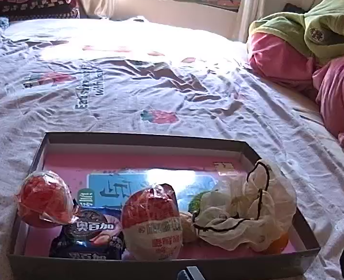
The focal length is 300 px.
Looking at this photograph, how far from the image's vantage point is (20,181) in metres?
0.321

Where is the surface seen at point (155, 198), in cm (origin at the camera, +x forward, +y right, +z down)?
(24.6, -1.4, 4.9)

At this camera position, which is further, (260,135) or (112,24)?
(112,24)

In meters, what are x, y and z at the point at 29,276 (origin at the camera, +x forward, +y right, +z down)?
(0.204, -0.113, 0.111)

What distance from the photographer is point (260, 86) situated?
81.9 cm

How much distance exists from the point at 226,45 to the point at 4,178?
1291mm

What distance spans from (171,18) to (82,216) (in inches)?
113.80

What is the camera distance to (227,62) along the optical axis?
3.283ft

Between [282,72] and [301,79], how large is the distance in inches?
2.79

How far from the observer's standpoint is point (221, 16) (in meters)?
2.945

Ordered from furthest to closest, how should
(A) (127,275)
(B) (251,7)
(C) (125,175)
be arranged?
(B) (251,7) → (C) (125,175) → (A) (127,275)

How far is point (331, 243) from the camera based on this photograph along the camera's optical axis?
13.31 inches

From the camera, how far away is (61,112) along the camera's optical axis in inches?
19.64

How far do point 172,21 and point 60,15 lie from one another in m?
1.377

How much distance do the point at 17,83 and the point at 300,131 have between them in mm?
614

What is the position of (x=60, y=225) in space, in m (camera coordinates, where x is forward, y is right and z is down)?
(0.229, -0.092, 0.071)

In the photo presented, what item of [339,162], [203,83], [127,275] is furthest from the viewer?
[203,83]

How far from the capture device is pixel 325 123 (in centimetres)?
77.1

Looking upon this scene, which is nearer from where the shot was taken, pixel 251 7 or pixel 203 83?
pixel 203 83

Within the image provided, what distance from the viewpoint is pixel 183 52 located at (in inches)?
41.27

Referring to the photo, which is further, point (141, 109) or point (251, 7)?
point (251, 7)

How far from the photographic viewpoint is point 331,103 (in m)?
0.740

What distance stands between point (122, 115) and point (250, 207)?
1.085 feet
